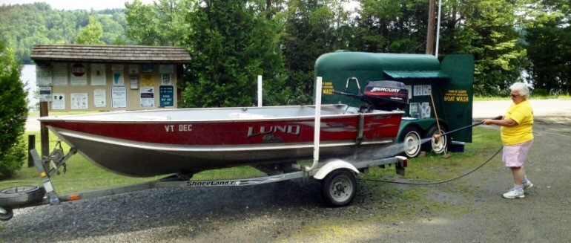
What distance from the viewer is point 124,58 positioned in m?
9.40

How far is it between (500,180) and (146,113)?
5961 millimetres

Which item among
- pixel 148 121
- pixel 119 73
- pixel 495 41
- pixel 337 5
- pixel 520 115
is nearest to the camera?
pixel 148 121

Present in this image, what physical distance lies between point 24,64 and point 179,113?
5661 millimetres

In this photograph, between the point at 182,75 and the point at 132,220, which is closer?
the point at 132,220

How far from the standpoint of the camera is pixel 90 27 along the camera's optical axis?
134 ft

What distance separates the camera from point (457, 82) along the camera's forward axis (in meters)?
11.2

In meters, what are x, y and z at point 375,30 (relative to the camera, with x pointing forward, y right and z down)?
(34.78, 6.40, -6.42)

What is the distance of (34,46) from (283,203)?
592cm

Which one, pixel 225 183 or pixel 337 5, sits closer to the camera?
pixel 225 183

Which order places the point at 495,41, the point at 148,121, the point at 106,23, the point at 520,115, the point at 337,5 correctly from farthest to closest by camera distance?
the point at 106,23 → the point at 495,41 → the point at 337,5 → the point at 520,115 → the point at 148,121

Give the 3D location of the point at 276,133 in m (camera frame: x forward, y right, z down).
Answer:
(6.06, -0.11, 0.15)

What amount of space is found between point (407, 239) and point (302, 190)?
2.50 m

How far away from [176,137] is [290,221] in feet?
5.67

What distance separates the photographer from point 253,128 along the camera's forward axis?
5.90m

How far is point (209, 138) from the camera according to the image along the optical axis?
5.72m

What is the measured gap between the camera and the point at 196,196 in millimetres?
7203

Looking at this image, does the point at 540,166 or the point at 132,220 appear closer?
the point at 132,220

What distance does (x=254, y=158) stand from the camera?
6172mm

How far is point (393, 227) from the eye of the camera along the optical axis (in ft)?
19.1

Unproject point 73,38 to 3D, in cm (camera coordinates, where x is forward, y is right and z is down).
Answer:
(4272, -1853, -724)

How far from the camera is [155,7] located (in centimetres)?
3294

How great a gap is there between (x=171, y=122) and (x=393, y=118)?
3.21 metres
